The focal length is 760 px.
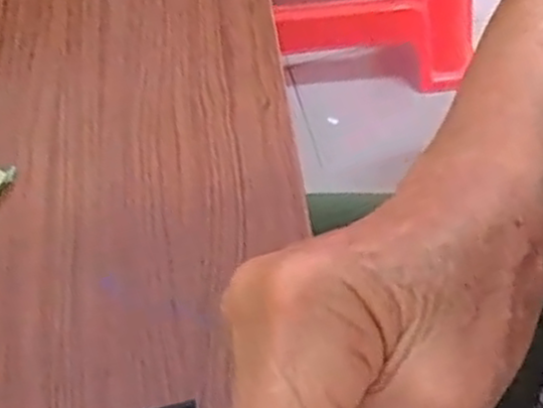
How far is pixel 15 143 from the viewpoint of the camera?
1.214ft

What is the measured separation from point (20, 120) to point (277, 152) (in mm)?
127

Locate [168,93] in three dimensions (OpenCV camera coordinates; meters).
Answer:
(-0.051, -0.055, 0.381)

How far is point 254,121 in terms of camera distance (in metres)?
0.369

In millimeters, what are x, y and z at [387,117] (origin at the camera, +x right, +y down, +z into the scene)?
(165, -122, 1067)

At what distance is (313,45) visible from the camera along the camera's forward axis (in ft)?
3.284

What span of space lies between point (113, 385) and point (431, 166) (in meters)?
0.157

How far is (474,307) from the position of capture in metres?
0.170

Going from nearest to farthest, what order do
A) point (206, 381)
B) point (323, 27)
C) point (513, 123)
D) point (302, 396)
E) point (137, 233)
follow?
point (302, 396), point (513, 123), point (206, 381), point (137, 233), point (323, 27)

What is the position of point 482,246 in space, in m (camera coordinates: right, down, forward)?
(0.051, 0.010, 0.179)

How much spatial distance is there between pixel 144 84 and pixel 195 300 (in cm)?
12.7

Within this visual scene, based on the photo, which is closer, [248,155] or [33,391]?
[33,391]

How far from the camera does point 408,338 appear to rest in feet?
0.540

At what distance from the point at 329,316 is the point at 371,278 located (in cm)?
1.4

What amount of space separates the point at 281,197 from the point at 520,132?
5.76 inches

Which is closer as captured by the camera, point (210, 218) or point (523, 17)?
point (523, 17)

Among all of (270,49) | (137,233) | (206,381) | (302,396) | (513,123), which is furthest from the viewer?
(270,49)

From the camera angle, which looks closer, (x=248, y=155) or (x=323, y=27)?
(x=248, y=155)

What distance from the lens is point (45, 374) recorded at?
302mm

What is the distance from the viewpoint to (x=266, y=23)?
0.404 meters

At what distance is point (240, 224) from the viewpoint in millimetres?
336

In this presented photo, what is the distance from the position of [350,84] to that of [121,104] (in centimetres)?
76.5

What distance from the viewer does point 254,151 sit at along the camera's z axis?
0.358 m
